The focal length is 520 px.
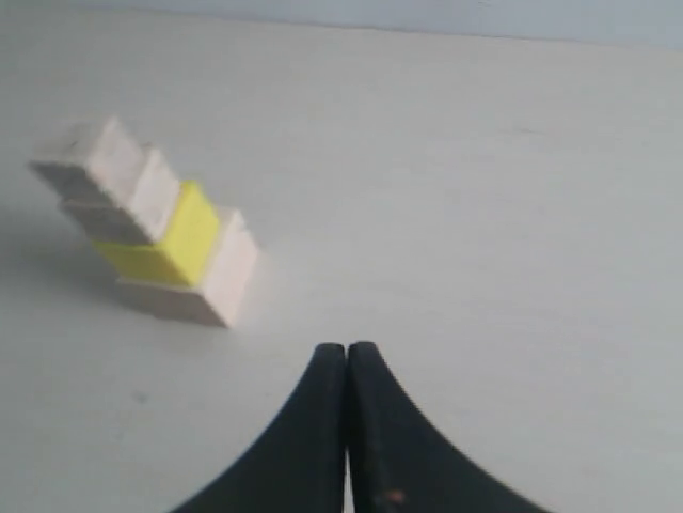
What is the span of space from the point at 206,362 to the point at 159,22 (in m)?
0.500

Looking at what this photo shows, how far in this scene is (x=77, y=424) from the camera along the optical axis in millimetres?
460

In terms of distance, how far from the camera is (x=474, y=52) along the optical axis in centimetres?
61.2

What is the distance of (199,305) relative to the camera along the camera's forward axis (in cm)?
44.1

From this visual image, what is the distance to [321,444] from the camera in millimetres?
77

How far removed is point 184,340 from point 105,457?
11.2 cm

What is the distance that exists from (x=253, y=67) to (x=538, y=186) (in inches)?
14.60

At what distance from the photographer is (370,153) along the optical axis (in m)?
0.561

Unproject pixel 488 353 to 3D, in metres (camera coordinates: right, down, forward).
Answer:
(0.122, 0.095, 0.436)

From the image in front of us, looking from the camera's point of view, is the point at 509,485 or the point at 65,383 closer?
the point at 509,485

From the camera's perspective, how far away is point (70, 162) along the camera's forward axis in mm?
303

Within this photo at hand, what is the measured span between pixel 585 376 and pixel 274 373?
0.826 feet

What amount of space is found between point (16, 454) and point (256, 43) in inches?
20.43

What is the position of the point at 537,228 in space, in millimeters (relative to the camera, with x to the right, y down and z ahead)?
(181, -8, 487)

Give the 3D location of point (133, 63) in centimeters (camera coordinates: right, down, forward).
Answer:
(-27.0, -22.8, 69.6)

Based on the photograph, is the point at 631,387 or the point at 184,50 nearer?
the point at 631,387

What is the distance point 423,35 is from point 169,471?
53.7cm

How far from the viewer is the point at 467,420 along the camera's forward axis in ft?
1.351

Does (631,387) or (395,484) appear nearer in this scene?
(395,484)

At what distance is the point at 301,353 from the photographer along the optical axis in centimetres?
46.1

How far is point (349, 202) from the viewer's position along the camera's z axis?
53.3 centimetres

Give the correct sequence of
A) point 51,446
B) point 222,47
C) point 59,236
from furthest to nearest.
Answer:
point 222,47, point 59,236, point 51,446

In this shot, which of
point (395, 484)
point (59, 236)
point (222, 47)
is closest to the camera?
point (395, 484)
